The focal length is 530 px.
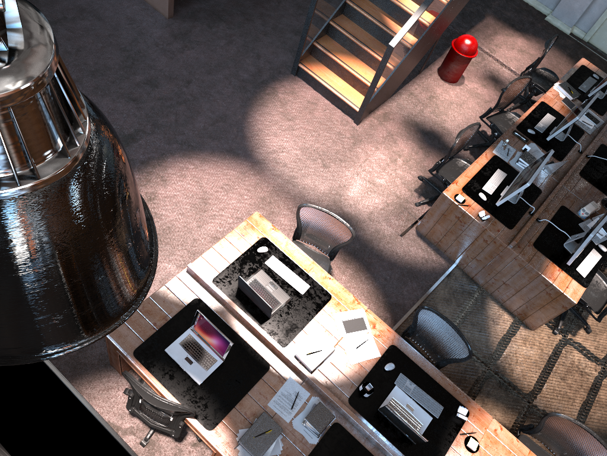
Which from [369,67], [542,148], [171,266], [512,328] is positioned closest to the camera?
[171,266]

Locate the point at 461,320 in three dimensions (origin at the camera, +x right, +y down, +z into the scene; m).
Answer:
(1.73, 1.01, 5.75)

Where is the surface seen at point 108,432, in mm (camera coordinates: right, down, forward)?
(-1612, 1686, 4339)

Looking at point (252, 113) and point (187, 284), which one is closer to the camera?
point (187, 284)

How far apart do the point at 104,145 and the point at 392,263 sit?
210 inches

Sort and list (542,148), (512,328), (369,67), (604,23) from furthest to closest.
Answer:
1. (604,23)
2. (369,67)
3. (542,148)
4. (512,328)

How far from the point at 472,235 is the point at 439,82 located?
317 cm

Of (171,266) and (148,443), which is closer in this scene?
(148,443)

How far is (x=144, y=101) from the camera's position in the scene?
634 cm

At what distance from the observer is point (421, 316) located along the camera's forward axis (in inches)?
181

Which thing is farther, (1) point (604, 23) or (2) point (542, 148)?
(1) point (604, 23)

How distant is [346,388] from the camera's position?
4.24 m

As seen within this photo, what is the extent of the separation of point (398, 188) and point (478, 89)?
2672 millimetres

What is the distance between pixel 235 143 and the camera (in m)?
6.32

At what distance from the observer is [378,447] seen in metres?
4.03

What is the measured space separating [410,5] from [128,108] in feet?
12.5

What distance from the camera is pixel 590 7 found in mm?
9312

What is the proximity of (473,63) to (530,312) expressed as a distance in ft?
14.6

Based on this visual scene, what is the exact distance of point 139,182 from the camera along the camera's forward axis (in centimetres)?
570

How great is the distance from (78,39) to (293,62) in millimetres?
2802

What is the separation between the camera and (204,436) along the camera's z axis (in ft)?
12.5

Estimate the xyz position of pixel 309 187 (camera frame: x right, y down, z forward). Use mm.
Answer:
(67, -473, 6216)

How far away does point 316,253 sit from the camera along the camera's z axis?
5.22m
